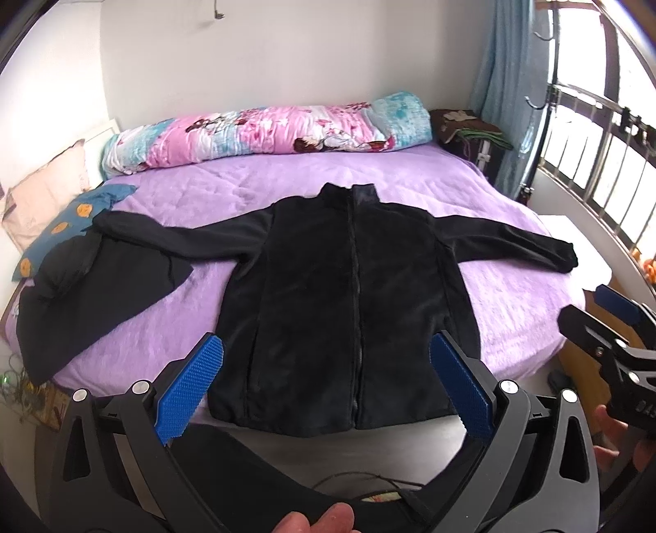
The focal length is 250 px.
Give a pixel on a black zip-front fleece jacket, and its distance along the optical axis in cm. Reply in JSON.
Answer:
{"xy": [349, 295], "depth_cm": 54.7}

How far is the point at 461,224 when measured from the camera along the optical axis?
2.324ft

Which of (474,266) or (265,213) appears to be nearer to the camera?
(474,266)

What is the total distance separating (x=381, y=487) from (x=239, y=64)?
2.16 meters

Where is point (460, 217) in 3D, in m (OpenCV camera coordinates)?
(0.437, -0.176, 0.738)

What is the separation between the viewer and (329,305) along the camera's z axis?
20.97 inches

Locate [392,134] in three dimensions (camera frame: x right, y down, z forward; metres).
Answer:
(0.342, -0.705, 1.159)

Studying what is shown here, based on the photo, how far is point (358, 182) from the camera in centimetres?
96.0

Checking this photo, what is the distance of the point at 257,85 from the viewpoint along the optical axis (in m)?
1.23

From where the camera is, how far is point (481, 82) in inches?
44.62

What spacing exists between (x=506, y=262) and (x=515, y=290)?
10.2 cm

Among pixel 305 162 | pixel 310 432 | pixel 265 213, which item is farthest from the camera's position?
pixel 305 162

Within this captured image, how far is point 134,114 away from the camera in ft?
3.80

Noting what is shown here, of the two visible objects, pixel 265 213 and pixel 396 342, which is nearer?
pixel 396 342

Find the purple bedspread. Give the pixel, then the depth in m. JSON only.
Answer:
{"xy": [513, 295], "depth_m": 0.552}

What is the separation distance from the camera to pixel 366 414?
430 millimetres

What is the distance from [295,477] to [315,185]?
3.476 ft

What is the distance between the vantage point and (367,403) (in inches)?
17.06

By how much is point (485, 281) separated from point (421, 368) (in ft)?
1.05
